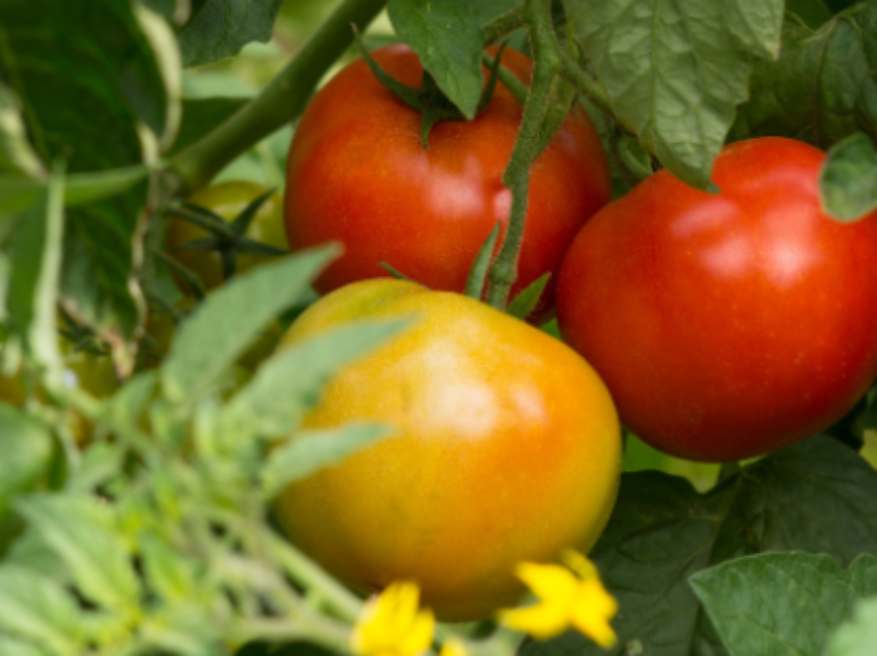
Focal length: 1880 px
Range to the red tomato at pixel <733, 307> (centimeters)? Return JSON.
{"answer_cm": 38.4}
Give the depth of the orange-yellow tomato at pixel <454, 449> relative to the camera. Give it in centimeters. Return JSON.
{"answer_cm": 35.7}
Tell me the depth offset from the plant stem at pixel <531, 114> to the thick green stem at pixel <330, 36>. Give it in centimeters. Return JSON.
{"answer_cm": 8.7}
